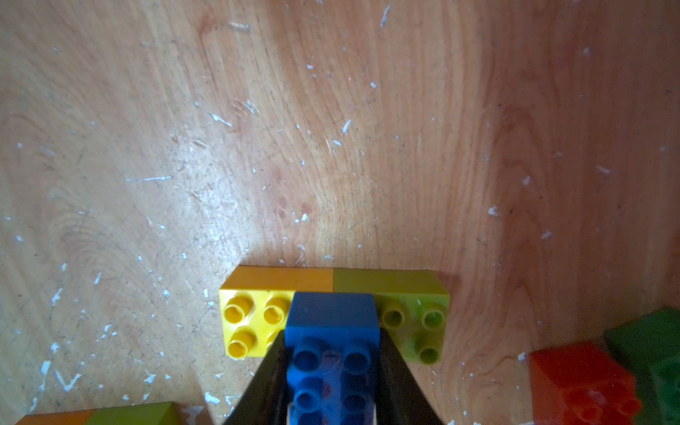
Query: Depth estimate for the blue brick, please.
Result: About 0.082 meters.
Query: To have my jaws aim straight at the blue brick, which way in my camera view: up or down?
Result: Up.
